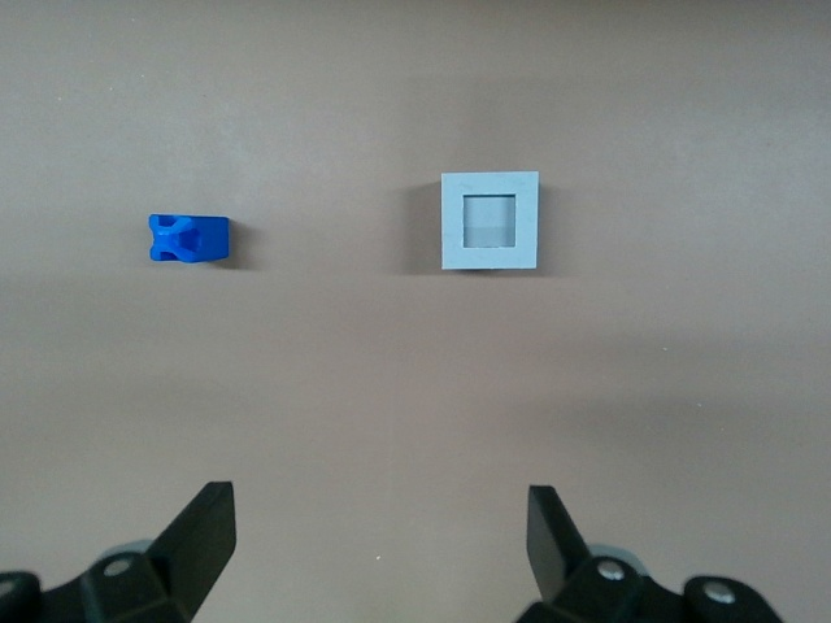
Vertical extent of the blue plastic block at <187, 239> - 3.5 inches
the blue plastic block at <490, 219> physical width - 3.6 inches
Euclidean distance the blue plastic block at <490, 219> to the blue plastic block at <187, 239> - 11.9 inches
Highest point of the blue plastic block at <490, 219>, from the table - 3.3 inches
